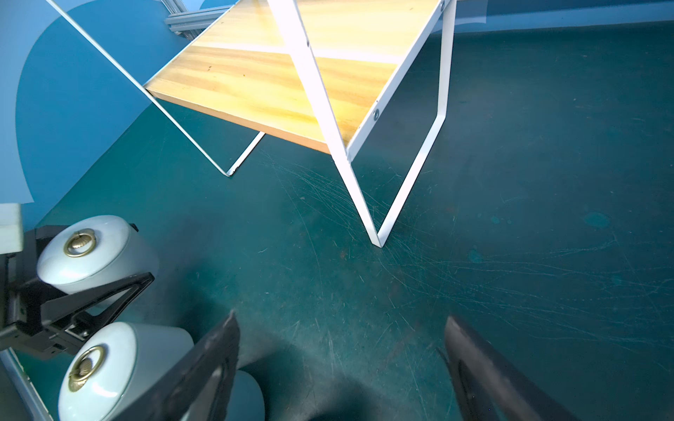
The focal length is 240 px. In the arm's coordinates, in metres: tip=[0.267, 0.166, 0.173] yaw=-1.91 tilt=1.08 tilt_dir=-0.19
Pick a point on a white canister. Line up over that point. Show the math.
White canister: at (99, 252)
Spot straight below the gripper: (381, 358)
Gap right in the picture: about -0.252 m
Gap up in the picture: about 0.078 m
Picture right, in the arm's axes = (cos(yaw), sin(yaw)) = (cos(-1.91), sin(-1.91)) = (-0.333, -0.943)
Picture up, in the arm's axes = (-sin(yaw), cos(yaw)) = (0.943, -0.333)
Move = gap right * picture right + gap up * picture up = -0.252 * (-0.333, -0.943) + 0.078 * (0.943, -0.333) = (0.157, 0.212) m
New position = tip + move = (0.267, 0.166) + (0.157, 0.212) = (0.424, 0.378) m
Length of the move = sqrt(0.157^2 + 0.212^2) = 0.264 m
Already lined up (within 0.02 m)? 0.264 >= 0.02, so no
